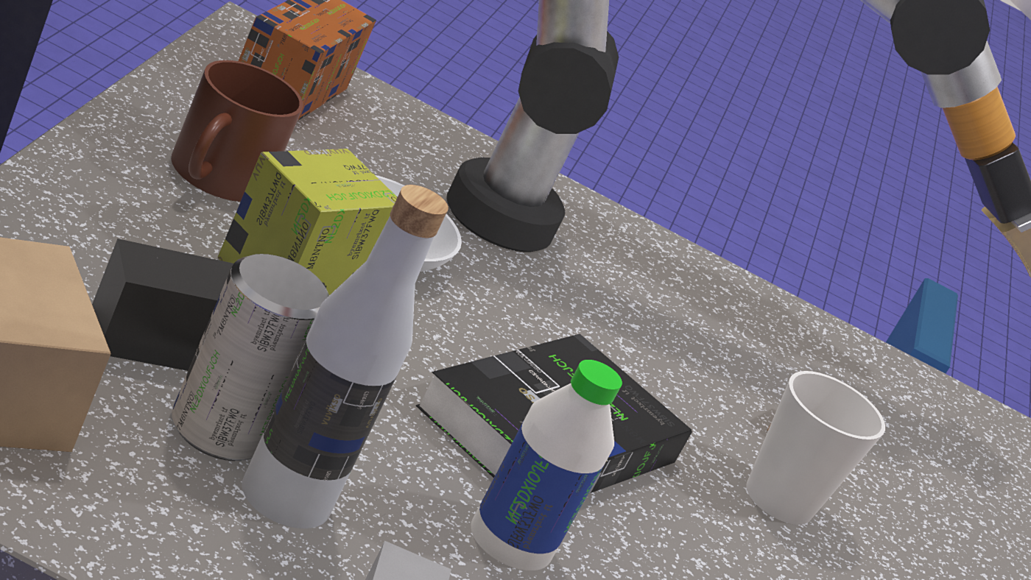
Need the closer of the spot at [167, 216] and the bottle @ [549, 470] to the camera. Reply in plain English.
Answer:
The bottle @ [549, 470] is closest.
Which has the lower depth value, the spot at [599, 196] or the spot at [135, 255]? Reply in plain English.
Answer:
The spot at [135, 255] is nearer.
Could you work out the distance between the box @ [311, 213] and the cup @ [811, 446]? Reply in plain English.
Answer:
I get 40 cm.
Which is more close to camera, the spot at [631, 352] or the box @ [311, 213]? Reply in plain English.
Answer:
It's the box @ [311, 213].
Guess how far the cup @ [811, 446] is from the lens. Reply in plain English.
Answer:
The cup @ [811, 446] sits about 149 cm away.
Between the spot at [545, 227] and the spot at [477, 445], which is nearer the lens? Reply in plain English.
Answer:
Should be the spot at [477, 445].
